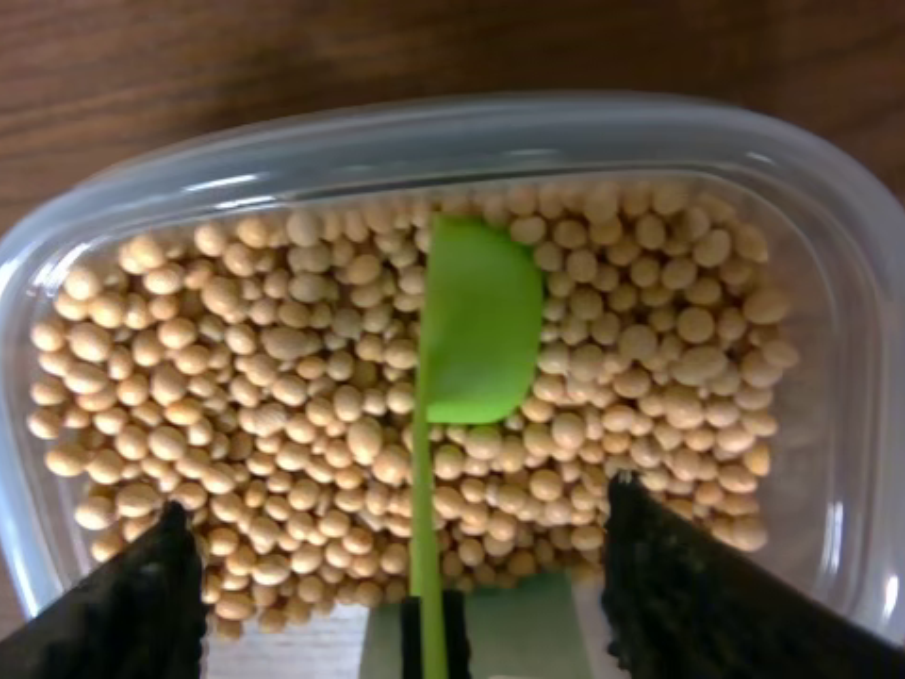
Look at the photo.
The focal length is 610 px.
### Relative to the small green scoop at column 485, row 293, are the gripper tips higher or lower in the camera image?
lower

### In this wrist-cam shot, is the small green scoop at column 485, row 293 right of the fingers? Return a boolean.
true

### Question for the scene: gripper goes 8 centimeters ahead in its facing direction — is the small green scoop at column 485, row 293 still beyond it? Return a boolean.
false

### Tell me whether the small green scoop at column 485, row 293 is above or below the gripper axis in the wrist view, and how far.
3.1 centimeters up

